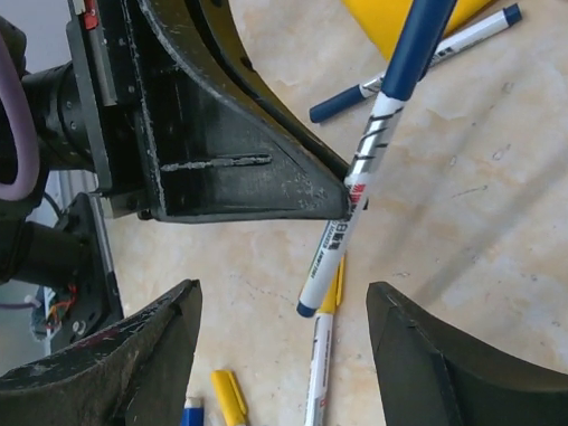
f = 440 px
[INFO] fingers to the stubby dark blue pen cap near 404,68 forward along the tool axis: 47 mm
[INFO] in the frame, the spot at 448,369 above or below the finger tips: Below
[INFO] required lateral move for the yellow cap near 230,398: Left
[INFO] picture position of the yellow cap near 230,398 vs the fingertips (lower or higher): Lower
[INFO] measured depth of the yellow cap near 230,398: 281 mm
